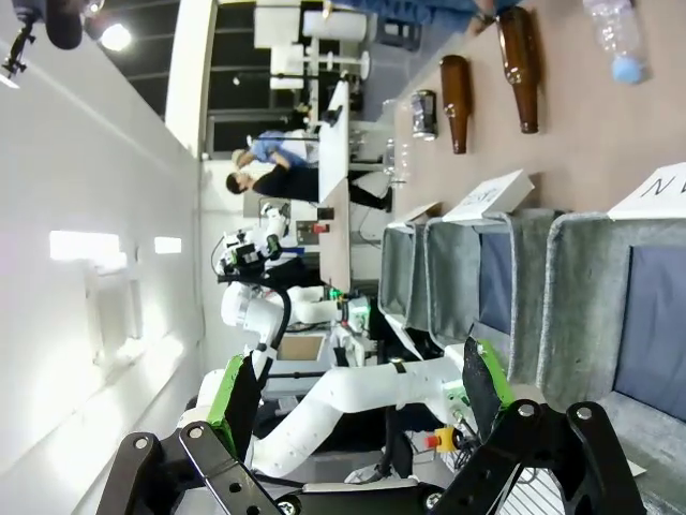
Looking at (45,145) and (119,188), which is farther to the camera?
(119,188)

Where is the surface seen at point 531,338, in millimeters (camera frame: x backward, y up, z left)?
(-380, -74, -209)

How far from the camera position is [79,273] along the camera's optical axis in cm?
230.1

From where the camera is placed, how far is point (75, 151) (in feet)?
7.35

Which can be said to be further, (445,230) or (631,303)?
(445,230)

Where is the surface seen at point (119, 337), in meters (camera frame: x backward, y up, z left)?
(-2.766, -0.542, 1.730)

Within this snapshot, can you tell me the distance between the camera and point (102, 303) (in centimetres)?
256.2

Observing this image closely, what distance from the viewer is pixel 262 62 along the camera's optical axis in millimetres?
4744

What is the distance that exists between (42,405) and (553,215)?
2.49 metres

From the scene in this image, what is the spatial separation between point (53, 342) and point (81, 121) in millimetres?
1575

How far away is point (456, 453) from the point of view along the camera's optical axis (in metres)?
0.96

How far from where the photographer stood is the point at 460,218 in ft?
1.64

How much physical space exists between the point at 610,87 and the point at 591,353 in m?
0.29

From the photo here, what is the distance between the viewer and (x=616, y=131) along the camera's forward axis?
317 mm

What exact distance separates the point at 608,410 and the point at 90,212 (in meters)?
3.05

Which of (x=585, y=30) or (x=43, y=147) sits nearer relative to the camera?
(x=585, y=30)

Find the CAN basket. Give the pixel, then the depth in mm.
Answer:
[579,311], 340 mm

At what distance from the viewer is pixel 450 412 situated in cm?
92.6
